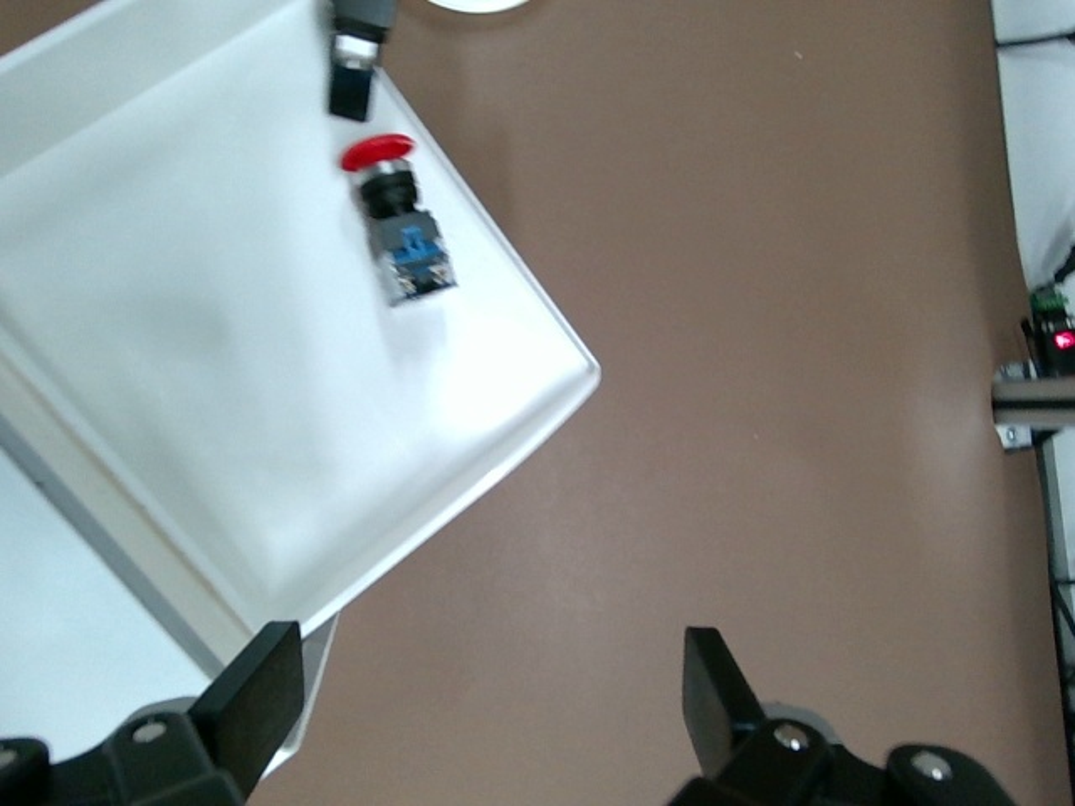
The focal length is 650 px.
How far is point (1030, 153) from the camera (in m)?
0.586
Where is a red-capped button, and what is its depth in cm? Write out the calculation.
Pixel: (387, 146)
Edge pixels: (341, 161), (412, 139)
Span in pixels = √((412 − 341)² + (161 − 139)²) = 74 px
Physical span ≈ 3.6 cm
Depth = focal length × physical span ÷ span in pixels = 650 × 3.6 ÷ 74 = 31.6 cm
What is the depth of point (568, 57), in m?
0.511
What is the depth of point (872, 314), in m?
0.560
